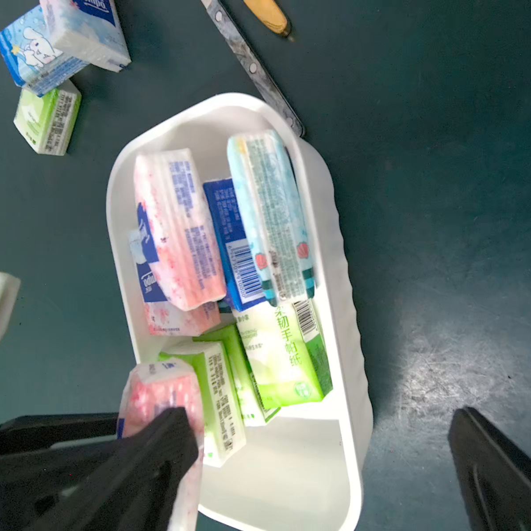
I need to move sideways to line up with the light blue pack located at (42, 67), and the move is 25.0cm left.
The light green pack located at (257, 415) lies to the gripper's left.
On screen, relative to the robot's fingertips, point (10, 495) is lower.
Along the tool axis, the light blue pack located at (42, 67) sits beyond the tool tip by 24.9cm.
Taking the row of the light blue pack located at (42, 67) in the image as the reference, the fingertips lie below it.
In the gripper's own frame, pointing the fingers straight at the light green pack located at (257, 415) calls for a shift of 4.5cm left and 10.9cm down.
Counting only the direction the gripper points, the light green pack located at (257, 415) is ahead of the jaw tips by 8.9cm.
